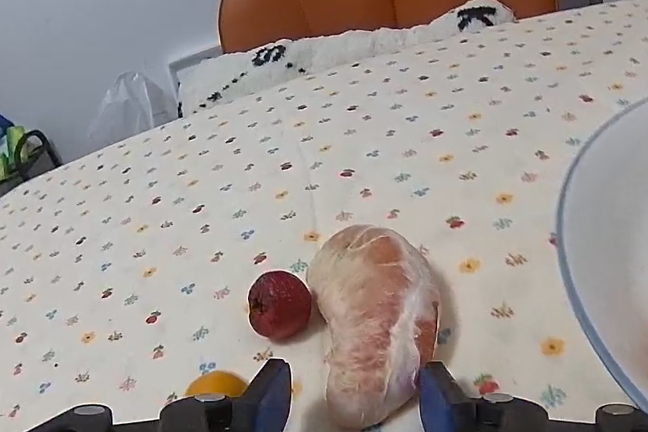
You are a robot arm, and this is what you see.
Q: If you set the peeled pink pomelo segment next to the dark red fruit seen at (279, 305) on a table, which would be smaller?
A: dark red fruit
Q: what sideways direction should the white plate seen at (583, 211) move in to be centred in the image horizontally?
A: left
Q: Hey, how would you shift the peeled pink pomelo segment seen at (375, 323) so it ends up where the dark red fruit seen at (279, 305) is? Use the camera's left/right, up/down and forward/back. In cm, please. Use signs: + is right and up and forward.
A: -3.3, +0.1, +3.5
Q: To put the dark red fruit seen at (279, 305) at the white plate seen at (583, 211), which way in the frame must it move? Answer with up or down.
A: up
